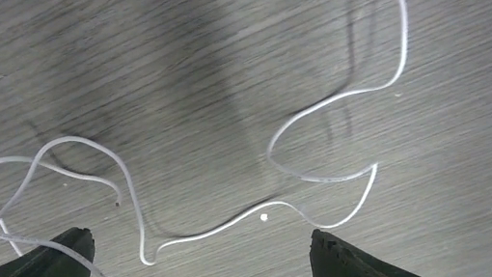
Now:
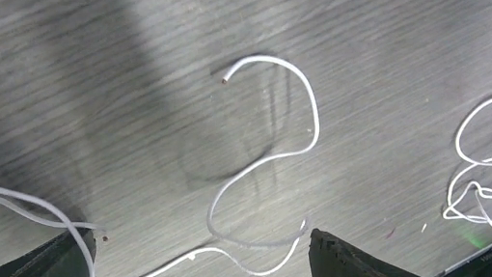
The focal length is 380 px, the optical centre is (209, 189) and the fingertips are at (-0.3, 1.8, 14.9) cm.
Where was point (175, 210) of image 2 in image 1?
[248, 168]
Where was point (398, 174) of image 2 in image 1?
out of view
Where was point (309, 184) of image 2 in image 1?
[395, 157]
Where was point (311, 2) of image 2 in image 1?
out of view
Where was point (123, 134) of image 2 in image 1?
[200, 86]
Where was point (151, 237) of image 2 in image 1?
[224, 193]
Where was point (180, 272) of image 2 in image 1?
[252, 233]
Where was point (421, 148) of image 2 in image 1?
out of view
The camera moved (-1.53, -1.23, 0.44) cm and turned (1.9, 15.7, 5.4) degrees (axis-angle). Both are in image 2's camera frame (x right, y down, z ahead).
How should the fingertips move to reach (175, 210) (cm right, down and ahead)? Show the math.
In image 1: (248, 168)
Lens distortion: small
Without the rotation = (248, 168) rotated by (-1.9, -15.7, -5.4) degrees = (142, 182)
Disparity in x = 142 − 175 = -33 px
Pixels from centre = 142 − 209 = -67 px
Depth = (focal length × move right − pixels from centre × move ahead) ÷ disparity = (380 × (-1.53) − (-67) × 0.44) ÷ (-33) = (-581.4 − (-29.48)) ÷ (-33) = -551.92 ÷ (-33) = 16.7 cm
Right of the camera = (x − centre x) × depth ÷ focal length = (175 − 209) × 16.7 ÷ 380 = -1.5 cm
Down from the camera = (y − centre y) × depth ÷ focal length = (210 − 189) × 16.7 ÷ 380 = 0.9 cm
Offset = (right, down, depth) − fingertips = (-1.5, 0.9, 16.7) − (-0.3, 1.8, 14.9) = (-1.2, -0.9, 1.8) cm
Between the fingers? no
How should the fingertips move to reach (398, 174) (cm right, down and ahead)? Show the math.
In image 1: out of view, so can't triangulate
Depth by eye ≈ 21.8 cm
Right of the camera ≈ 11.0 cm
Down from the camera ≈ -0.9 cm
Offset = (right, down, depth) − fingertips = (11.0, -0.9, 21.8) − (-0.3, 1.8, 14.9) = (11.3, -2.7, 6.9) cm
Between the fingers? no
